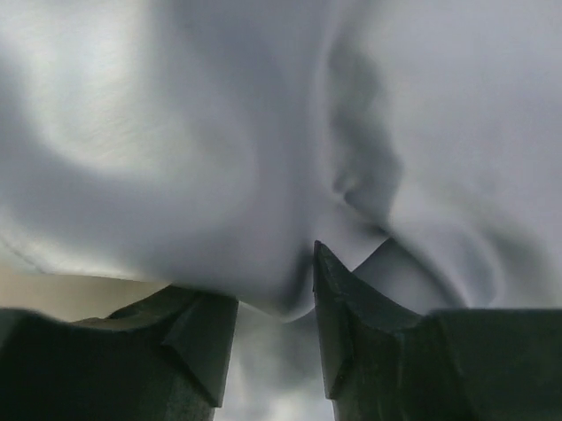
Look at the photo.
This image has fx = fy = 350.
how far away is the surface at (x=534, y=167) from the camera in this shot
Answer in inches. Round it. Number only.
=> 5
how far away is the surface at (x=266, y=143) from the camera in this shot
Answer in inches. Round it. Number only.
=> 6
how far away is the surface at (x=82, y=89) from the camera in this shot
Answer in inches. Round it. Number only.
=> 6
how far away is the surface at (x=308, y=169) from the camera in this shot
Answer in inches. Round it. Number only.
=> 6
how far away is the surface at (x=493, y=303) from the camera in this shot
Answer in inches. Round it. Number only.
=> 6
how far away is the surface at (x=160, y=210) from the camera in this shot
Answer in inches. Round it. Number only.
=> 6
